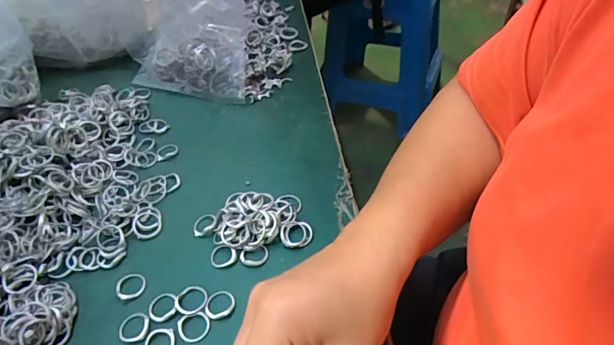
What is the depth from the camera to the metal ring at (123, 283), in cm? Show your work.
Edges: (115, 286), (146, 286)
True span parallel to the image plane: about 2.3 cm
Span in pixels = 146 - 115 = 31 px
Focal length: about 420 px
Depth = focal length * true span / span in pixels = 420 * 2.3 / 31 = 31.2 cm
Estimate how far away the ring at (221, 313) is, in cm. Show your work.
Edges: (205, 305), (235, 305)
True span parallel to the image plane: about 2.2 cm
Span in pixels = 235 - 205 = 30 px
Depth = focal length * true span / span in pixels = 420 * 2.2 / 30 = 30.8 cm
